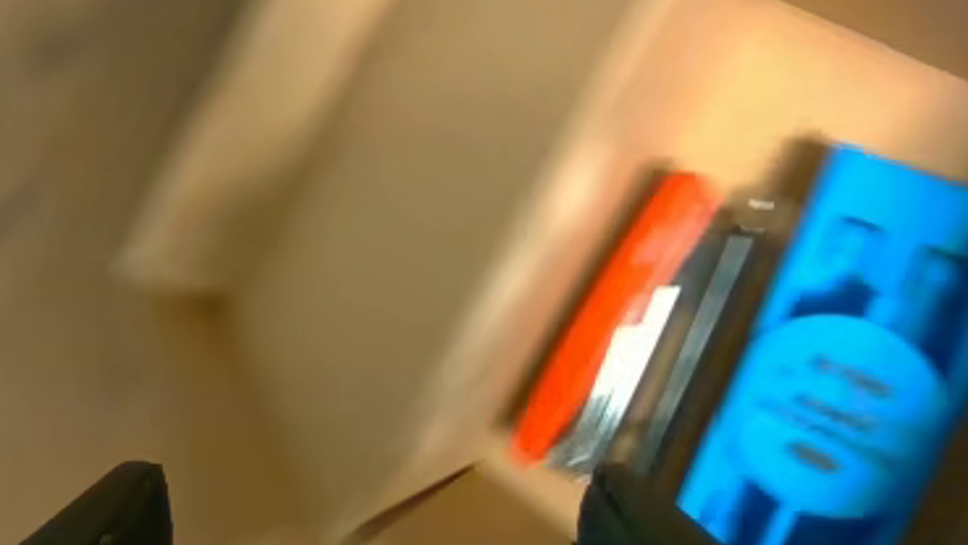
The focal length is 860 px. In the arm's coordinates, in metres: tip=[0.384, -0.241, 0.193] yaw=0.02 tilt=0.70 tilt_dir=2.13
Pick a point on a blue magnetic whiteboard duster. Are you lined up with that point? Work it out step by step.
Blue magnetic whiteboard duster: at (887, 307)
Going straight down, the gripper lands at: (597, 391)
Gap right in the picture ≈ 0.079 m
Gap up in the picture ≈ 0.025 m
Picture right, in the arm's axes = (cos(yaw), sin(yaw)) = (cos(0.02), sin(0.02)) = (1.000, 0.020)
Picture up, in the arm's axes = (-sin(yaw), cos(yaw)) = (-0.020, 1.000)
Move = gap right × picture right + gap up × picture up = 0.079 × (1.000, 0.020) + 0.025 × (-0.020, 1.000) = (0.079, 0.027) m
Target = tip + move = (0.384, -0.241) + (0.079, 0.027) = (0.463, -0.214) m
Distance to move = √(0.079² + 0.027²) = 0.083 m
Lined up (within 0.02 m)? 0.083 ≥ 0.02, so no
